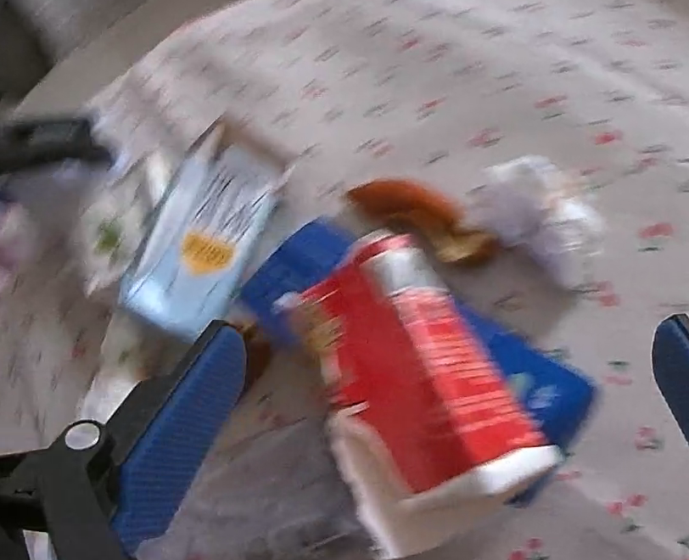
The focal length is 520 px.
Which is the more faraway one, the red carton located at (427, 360) or the spot at pixel (513, 44)?
spot at pixel (513, 44)
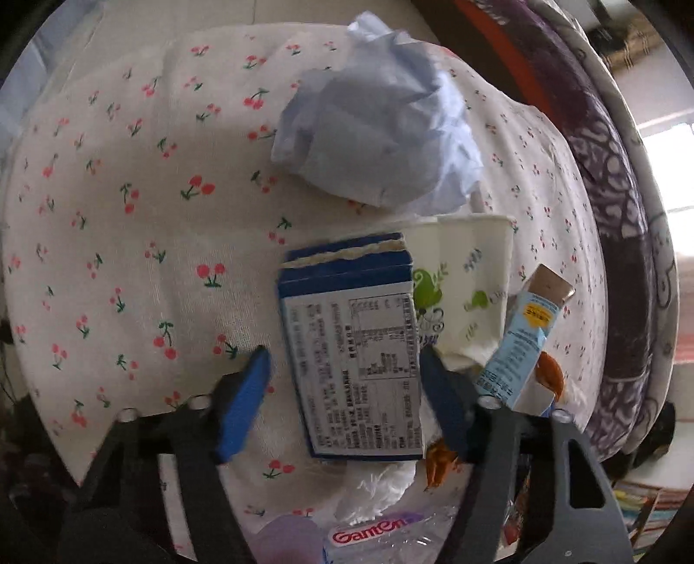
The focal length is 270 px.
Which is the more faraway one, the cherry-print white cloth located at (130, 243) or the crumpled pale-blue paper wad located at (382, 130)?
cherry-print white cloth
